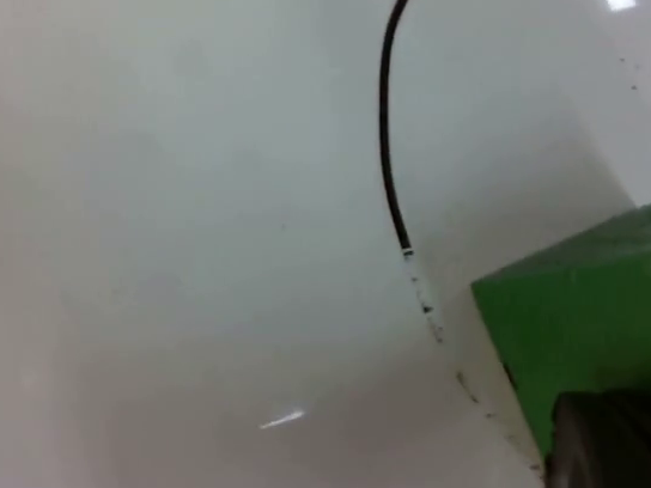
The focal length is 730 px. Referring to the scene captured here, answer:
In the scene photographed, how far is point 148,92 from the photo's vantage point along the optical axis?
13.9cm

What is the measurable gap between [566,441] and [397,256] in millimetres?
53

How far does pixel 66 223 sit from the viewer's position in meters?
0.131

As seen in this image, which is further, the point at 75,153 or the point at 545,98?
the point at 545,98

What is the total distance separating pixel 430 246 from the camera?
0.154 metres

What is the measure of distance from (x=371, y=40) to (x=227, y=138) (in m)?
0.039

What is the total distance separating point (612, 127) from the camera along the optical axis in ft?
0.567

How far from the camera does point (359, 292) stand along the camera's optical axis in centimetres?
14.8

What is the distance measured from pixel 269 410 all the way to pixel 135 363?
1.04 inches

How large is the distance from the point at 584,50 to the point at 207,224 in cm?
9.9

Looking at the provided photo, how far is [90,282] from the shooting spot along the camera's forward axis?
0.430 feet

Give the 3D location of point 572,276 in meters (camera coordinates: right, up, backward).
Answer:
(0.041, -0.005, -0.123)

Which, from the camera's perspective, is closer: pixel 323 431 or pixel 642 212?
pixel 323 431

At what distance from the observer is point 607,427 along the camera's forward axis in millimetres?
103

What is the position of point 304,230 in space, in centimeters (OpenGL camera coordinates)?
(-0.4, 0.3, -14.6)

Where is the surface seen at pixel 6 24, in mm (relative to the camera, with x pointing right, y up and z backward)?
(-58, 40, -133)

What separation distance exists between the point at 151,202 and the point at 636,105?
0.379 ft

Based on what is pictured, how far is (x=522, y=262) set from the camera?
15.3cm

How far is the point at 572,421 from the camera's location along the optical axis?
10.9cm

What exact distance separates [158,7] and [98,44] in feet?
0.046

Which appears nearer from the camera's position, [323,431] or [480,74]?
[323,431]
